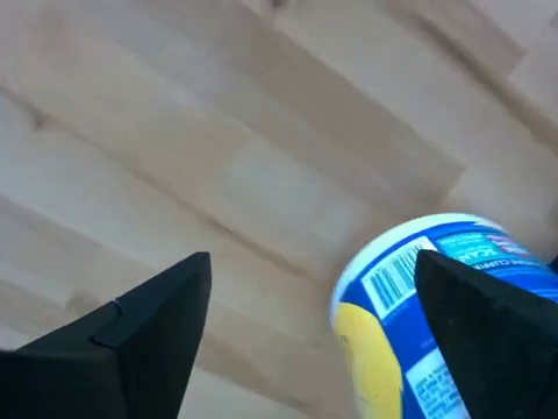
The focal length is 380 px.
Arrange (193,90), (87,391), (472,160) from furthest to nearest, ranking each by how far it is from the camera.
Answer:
(472,160) > (193,90) > (87,391)

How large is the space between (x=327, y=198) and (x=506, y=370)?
0.132m

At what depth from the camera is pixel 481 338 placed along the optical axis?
7.7 centimetres

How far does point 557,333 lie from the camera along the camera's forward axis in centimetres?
6.0

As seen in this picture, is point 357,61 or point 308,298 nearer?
point 357,61

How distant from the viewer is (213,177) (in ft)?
0.616

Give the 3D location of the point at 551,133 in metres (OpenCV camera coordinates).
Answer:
(0.141, -0.039, 0.190)

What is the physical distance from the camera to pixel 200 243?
0.199 meters

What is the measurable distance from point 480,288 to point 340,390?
189mm

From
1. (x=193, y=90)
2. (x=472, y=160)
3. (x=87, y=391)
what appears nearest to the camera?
(x=87, y=391)

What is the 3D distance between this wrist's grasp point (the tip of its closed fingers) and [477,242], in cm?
5.3

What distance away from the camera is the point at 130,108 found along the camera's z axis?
17.4 centimetres

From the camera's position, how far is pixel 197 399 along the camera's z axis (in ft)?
0.763

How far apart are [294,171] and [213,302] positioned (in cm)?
8.6

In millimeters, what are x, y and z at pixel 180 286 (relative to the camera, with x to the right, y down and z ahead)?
(-21, 17, 82)

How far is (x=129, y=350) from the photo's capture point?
61mm

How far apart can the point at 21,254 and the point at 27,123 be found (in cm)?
6.7

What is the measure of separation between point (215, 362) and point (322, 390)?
0.232 feet

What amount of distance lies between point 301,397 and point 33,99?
8.66 inches

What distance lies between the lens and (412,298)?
0.113m

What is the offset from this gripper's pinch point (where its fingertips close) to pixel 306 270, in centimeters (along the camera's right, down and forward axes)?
(0.2, 1.5, 9.9)

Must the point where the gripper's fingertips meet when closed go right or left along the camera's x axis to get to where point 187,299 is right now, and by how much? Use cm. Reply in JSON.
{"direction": "left", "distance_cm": 3.4}

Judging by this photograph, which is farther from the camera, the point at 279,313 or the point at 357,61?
the point at 279,313

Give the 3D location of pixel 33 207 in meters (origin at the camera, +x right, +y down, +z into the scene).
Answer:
(-0.121, -0.001, 0.187)

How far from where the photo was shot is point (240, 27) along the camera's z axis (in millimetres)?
166

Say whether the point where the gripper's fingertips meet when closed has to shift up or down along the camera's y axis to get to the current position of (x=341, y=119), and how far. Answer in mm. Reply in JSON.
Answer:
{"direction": "up", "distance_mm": 62}

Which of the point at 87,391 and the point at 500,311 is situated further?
the point at 500,311
